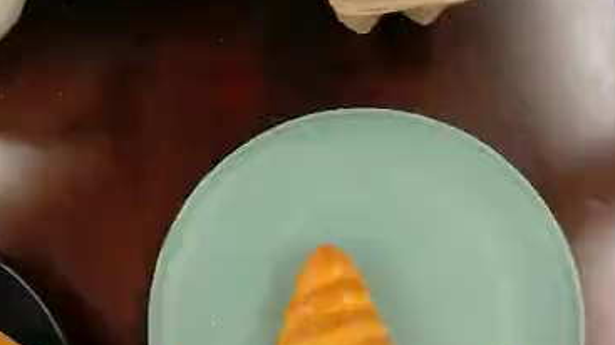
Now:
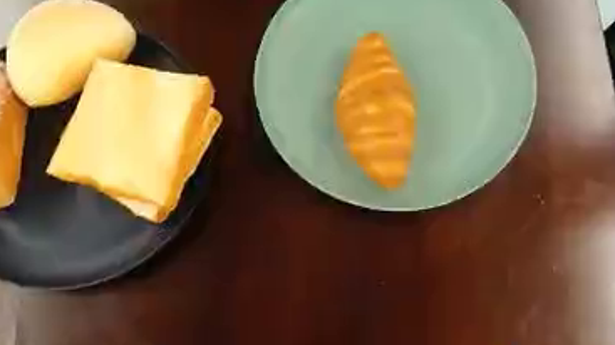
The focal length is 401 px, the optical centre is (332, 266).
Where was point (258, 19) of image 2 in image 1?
[161, 206]
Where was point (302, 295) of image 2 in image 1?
out of view
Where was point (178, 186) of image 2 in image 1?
out of view
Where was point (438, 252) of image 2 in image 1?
out of view
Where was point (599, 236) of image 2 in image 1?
out of view
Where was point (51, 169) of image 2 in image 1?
out of view
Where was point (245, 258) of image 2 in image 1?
out of view
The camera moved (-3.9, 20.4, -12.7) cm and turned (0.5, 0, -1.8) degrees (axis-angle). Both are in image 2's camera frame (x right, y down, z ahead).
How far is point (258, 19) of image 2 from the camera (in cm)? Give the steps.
Match in image 1: (161, 206)
Lens distortion: small
Without the rotation = (161, 206) rotated by (-0.5, 0, 1.8) degrees = (163, 204)
Parallax in y = 204 - 19 = 185 px
Pixels from centre = 204 - 266 = -62 px
Depth = (focal length * move down - pixels from centre * move ahead) / parallax = (401 * 20.4 - (-62) * (-12.7)) / 185 = (8180.4 - 787.4) / 185 = 7393 / 185 = 40.0 cm
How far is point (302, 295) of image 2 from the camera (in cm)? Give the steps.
Match in image 1: out of view, so can't triangulate
Estimated depth ~ 34.8 cm
